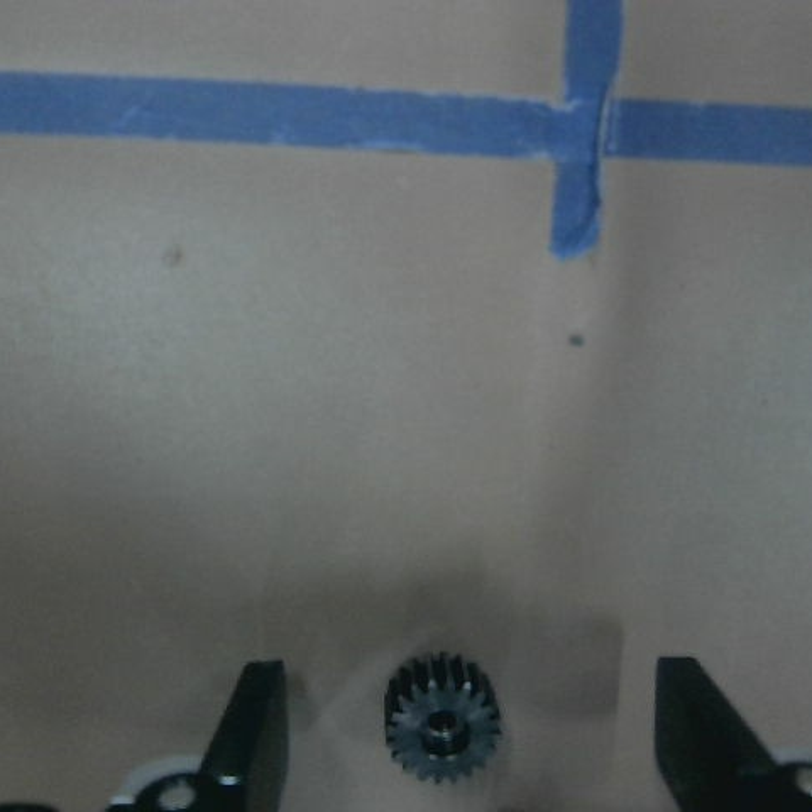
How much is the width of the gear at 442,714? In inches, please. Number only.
0.8
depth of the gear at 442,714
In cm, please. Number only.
14.9
